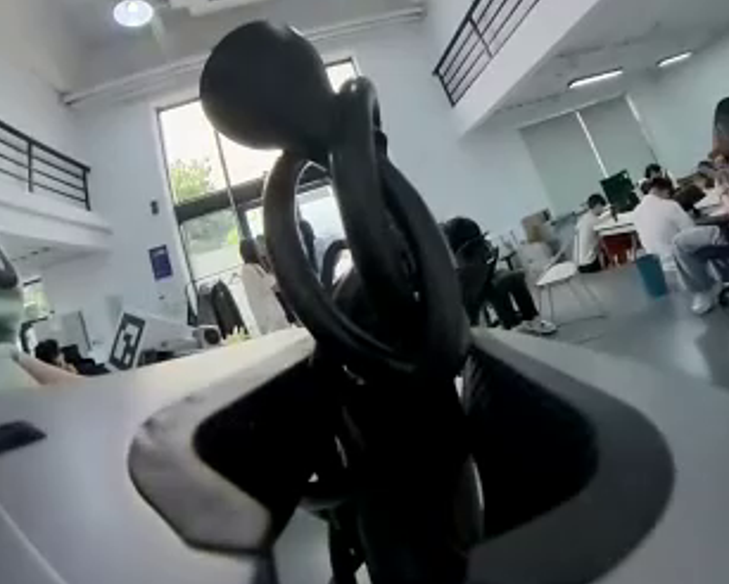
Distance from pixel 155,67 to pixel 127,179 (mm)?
roughly 1815 mm
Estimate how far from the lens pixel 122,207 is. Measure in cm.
roughly 500.2 cm
